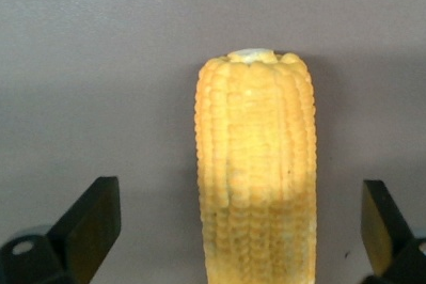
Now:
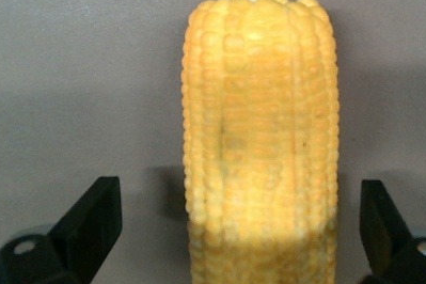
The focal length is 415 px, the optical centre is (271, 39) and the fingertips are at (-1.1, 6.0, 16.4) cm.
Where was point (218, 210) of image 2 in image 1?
[225, 221]
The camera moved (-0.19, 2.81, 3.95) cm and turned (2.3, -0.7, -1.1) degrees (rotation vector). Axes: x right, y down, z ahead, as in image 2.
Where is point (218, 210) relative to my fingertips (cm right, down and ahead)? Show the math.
In image 1: (225, 221)
Lens distortion: small
With the camera's turn undone = (225, 221) rotated by (-2.3, 0.7, 1.1) degrees = (226, 240)
Shift in y = 240 − 210 = 30 px
Pixels from centre = 240 − 39 = 201 px
Depth = (focal length × move down − pixels from centre × move ahead) ÷ shift = (415 × 2.81 − 201 × 3.95) ÷ 30 = (1166.15 − 793.95) ÷ 30 = 372.2 ÷ 30 = 12.4 cm
Right of the camera = (x − centre x) × depth ÷ focal length = (218 − 271) × 12.4 ÷ 415 = -1.6 cm
Down from the camera = (y − centre y) × depth ÷ focal length = (210 − 39) × 12.4 ÷ 415 = 5.1 cm
Offset = (right, down, depth) − fingertips = (-1.6, 5.1, 12.4) − (-1.1, 6.0, 16.4) = (-0.5, -0.9, -4.0) cm
Between the fingers? maybe
